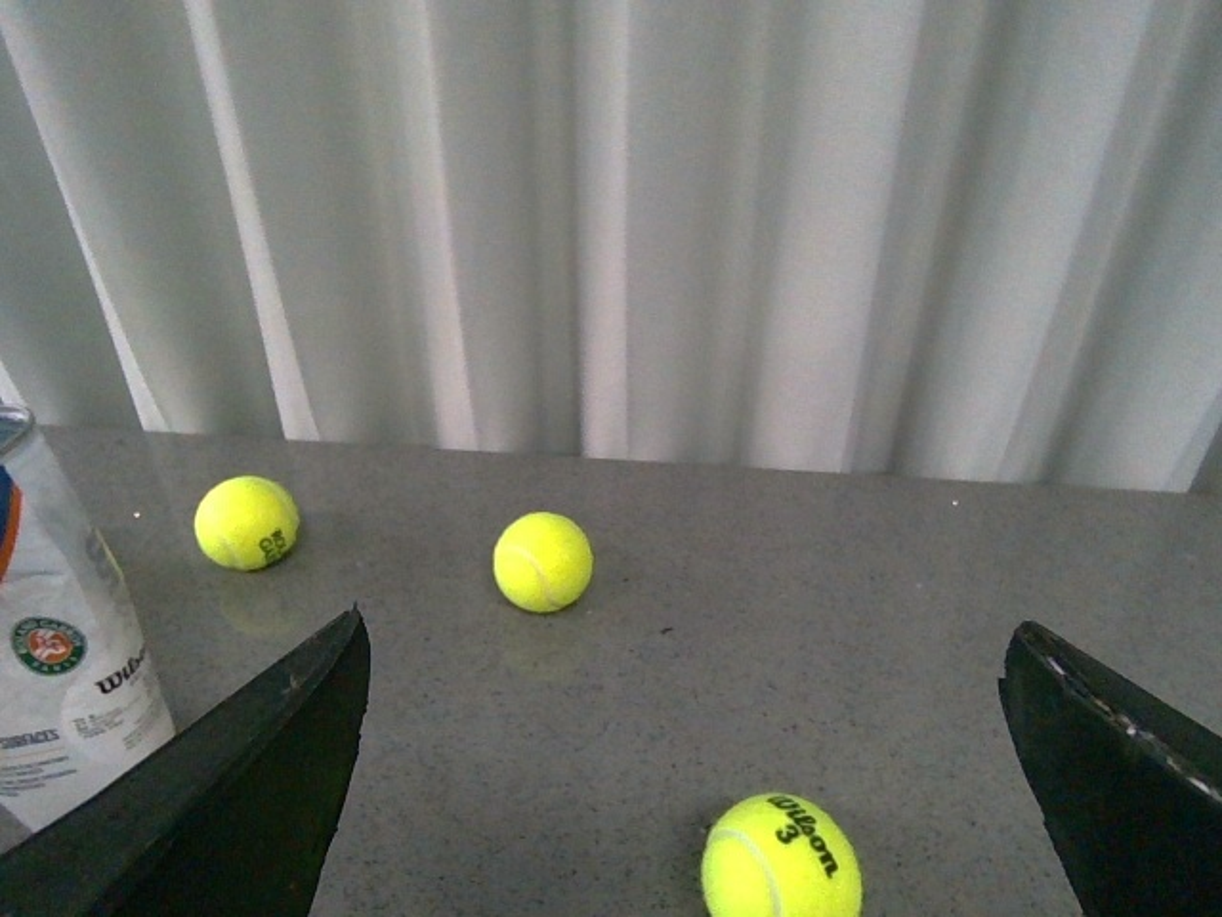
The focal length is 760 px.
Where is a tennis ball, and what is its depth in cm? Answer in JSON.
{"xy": [778, 858], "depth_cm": 30.8}
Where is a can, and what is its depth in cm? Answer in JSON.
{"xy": [83, 705], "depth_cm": 31.6}
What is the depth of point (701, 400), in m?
0.717
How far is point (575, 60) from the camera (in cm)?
56.1
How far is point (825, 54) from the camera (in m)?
0.541
